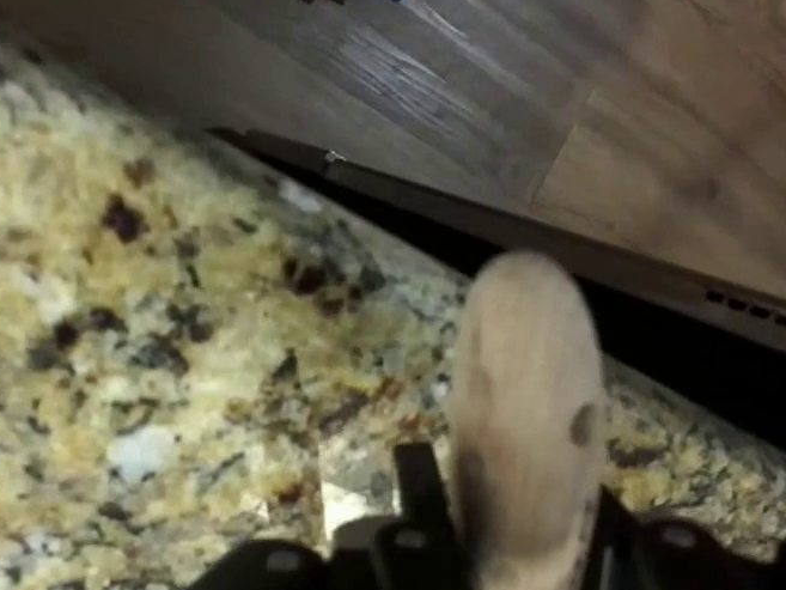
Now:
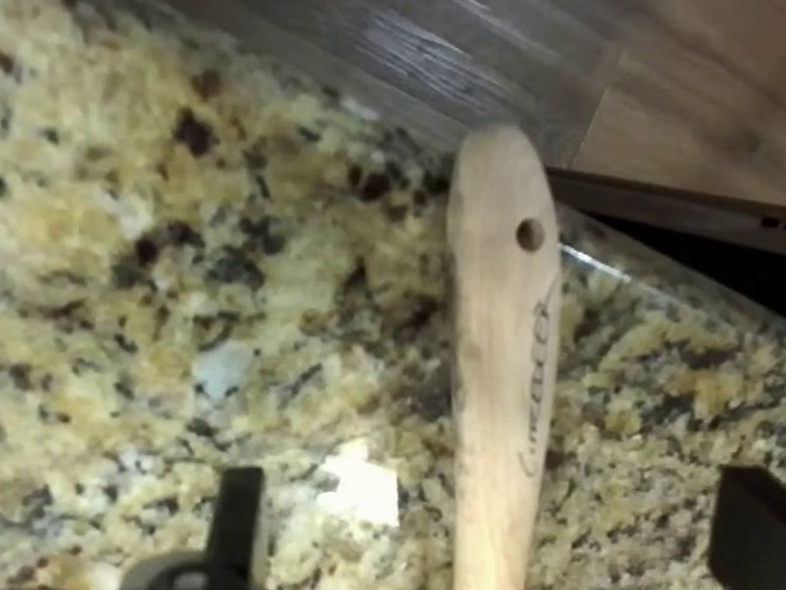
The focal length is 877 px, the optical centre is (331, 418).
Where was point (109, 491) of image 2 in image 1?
[12, 572]
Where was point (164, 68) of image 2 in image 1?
[95, 154]
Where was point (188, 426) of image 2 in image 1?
[100, 510]
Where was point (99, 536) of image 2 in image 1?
out of view
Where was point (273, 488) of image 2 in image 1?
[186, 573]
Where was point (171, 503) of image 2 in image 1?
[78, 585]
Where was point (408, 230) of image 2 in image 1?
[342, 324]
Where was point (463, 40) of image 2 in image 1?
[438, 64]
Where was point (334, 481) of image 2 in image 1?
hidden
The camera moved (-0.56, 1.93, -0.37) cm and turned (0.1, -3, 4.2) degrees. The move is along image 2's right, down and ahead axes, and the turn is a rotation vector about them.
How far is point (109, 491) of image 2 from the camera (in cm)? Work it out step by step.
In image 1: (12, 572)
Lens distortion: small
Corrected for the turn = (12, 572) rotated by (-0.1, 3, -4.2) degrees = (75, 592)
Parallax in y = 592 - 491 = 101 px
Pixels from centre = 592 - 418 = 174 px
Depth = (focal length * move down - pixels from centre * move ahead) / parallax = (877 * 1.93 - 174 * (-0.37)) / 101 = (1692.61 - (-64.38)) / 101 = 1756.99 / 101 = 17.4 cm
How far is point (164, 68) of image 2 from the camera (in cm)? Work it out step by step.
In image 1: (95, 154)
Lens distortion: small
Corrected for the turn = (95, 154) rotated by (-0.1, 3, -4.2) degrees = (125, 175)
Parallax in y = 175 - 68 = 107 px
Pixels from centre = 175 - 418 = -243 px
Depth = (focal length * move down - pixels from centre * move ahead) / parallax = (877 * 1.93 - (-243) * (-0.37)) / 107 = (1692.61 - 89.91) / 107 = 1602.7 / 107 = 15.0 cm
